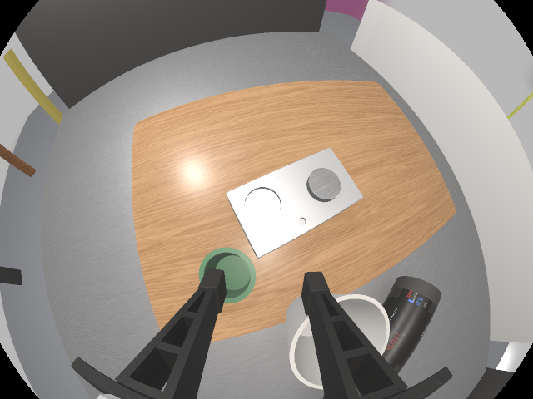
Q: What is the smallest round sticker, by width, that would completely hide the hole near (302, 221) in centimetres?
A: 0.8
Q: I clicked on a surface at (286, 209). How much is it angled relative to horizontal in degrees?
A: 0
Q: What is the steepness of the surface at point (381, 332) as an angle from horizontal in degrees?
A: 82
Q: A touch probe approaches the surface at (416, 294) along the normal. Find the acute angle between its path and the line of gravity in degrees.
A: 45
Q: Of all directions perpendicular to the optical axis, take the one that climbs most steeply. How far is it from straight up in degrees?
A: 71
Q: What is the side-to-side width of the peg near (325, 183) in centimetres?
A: 3.3
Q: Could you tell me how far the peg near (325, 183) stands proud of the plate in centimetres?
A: 0.8
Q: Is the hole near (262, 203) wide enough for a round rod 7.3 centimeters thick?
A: No
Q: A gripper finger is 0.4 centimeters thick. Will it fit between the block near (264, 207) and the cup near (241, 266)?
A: Yes
